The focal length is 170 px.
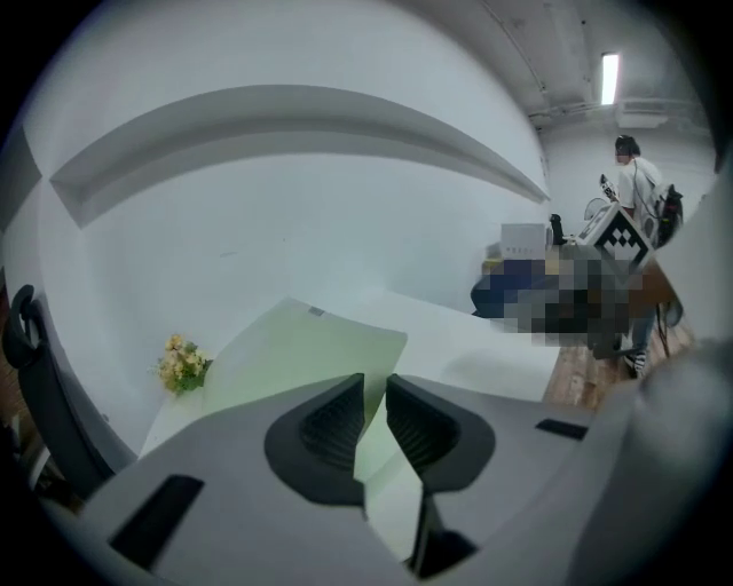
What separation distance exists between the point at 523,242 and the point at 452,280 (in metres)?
0.55

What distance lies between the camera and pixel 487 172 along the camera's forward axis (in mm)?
1017

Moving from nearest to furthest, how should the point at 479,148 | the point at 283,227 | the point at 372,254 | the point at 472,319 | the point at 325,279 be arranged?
the point at 472,319
the point at 283,227
the point at 325,279
the point at 372,254
the point at 479,148

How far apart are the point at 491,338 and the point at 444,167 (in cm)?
92.5

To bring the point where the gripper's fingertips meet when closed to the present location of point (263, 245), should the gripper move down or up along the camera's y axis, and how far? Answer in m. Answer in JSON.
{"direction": "up", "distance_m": 0.196}

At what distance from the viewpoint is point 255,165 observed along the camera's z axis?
40.1 centimetres

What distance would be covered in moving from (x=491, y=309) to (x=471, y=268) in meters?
0.39

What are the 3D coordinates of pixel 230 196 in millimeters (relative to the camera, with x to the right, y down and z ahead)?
(-404, -283, 387)

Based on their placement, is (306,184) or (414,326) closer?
(414,326)

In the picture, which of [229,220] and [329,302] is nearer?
[229,220]

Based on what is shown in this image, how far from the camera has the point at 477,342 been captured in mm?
318

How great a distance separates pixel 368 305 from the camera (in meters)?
0.61

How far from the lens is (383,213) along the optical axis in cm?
64.9

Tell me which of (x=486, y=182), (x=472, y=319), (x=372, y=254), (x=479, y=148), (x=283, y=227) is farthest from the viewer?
(x=486, y=182)

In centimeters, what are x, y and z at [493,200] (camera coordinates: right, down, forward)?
(98.1, -72.7, 109.8)

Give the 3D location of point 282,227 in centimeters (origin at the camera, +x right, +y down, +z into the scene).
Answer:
(-26.8, -20.3, 48.4)

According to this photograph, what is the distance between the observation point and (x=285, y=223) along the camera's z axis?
1.597ft

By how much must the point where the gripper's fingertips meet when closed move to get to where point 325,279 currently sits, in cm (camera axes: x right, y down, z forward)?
(-15.6, -9.8, 47.6)

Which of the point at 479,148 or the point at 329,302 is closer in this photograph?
the point at 329,302

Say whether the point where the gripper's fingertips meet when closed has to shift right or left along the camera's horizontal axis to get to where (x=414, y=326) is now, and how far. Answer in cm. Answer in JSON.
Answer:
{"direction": "right", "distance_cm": 10.7}

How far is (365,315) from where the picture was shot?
1.758ft

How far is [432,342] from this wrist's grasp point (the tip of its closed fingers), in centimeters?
28.0

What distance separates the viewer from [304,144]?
45.3 cm

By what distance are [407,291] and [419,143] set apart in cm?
74.1

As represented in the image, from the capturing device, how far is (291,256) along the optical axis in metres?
0.52

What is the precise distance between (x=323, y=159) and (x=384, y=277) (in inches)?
19.60

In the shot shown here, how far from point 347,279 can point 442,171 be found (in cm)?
78.8
